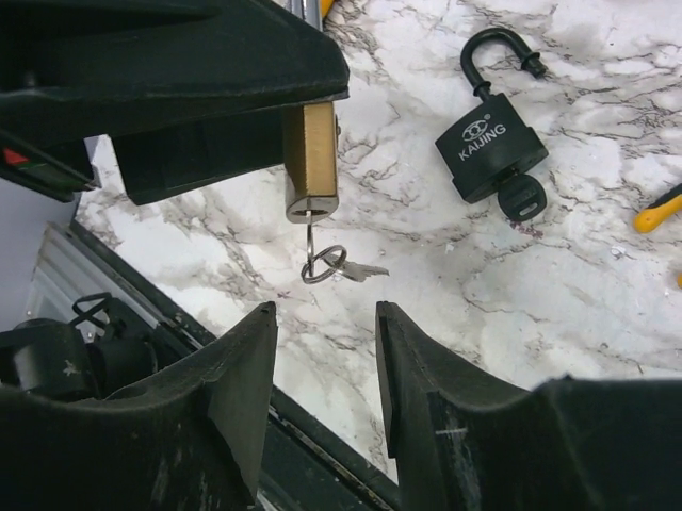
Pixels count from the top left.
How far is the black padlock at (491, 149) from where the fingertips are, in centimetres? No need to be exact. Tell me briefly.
The gap from the gripper tips to the black padlock at (491, 149) is around 17 centimetres.
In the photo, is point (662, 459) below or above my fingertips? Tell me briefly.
In the photo, point (662, 459) is below the fingertips.
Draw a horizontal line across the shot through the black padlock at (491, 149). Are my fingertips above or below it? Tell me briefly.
In the shot, the fingertips are below the black padlock at (491, 149).
